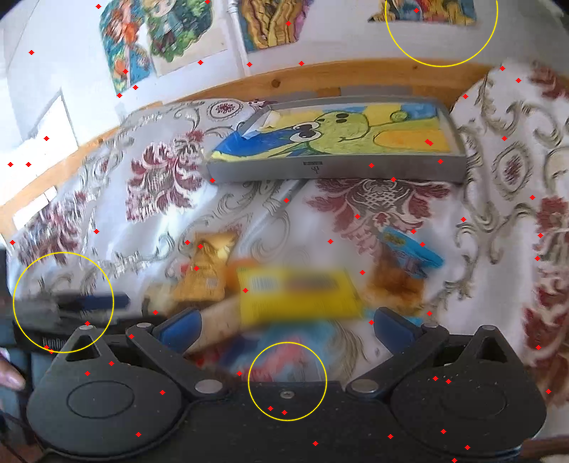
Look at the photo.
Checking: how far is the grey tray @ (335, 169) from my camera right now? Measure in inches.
12.1 in
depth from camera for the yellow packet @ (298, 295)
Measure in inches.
8.9 in
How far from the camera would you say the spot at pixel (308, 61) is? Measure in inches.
19.3 in
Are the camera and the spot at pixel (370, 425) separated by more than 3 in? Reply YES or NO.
NO
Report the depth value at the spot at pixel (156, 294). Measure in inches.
11.0 in
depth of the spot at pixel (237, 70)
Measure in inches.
21.7 in
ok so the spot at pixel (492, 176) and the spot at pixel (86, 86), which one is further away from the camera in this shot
The spot at pixel (86, 86)
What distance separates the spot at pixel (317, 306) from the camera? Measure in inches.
8.8 in
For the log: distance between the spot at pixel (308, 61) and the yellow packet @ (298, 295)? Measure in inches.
20.7 in
